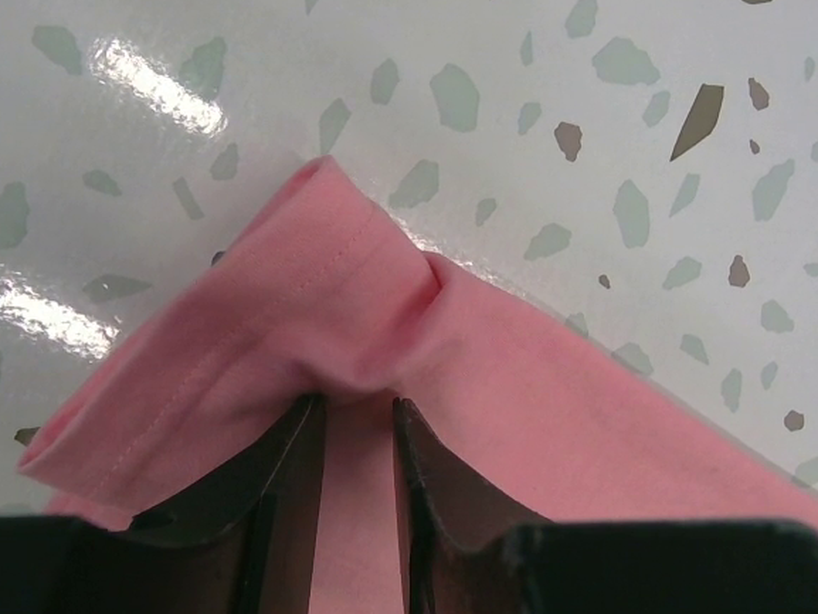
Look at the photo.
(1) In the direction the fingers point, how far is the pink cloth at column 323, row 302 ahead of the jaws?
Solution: Something like 2.0 cm.
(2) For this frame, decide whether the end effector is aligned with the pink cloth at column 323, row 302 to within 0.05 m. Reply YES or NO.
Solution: YES
